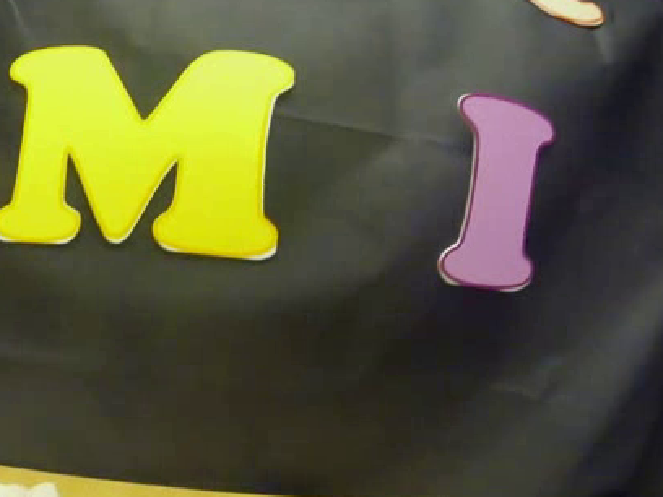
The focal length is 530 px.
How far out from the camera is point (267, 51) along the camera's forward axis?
665mm

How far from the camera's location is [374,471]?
0.709 meters

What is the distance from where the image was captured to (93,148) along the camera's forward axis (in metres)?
0.607

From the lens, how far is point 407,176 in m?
0.698

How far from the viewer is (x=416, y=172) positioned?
70.1 centimetres

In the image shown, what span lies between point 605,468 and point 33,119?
1.115 m

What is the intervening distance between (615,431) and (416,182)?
603mm

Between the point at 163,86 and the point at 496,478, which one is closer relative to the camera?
the point at 163,86

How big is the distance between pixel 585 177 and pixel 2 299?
87.7cm

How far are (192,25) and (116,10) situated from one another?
110mm

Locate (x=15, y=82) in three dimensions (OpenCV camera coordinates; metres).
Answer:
(-0.388, -0.288, 0.587)

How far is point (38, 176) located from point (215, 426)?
0.450 meters

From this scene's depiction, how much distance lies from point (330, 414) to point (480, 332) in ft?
0.841

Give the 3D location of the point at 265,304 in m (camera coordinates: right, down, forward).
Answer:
(-0.083, 0.081, 0.657)

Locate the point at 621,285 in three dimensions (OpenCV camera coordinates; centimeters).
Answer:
(49.3, 2.7, 78.8)

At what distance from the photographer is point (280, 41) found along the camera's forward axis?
67.2 centimetres

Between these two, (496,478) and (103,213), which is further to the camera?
(496,478)

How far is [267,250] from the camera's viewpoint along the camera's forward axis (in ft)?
2.149

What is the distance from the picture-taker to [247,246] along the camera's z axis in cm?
64.9

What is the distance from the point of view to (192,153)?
633 mm
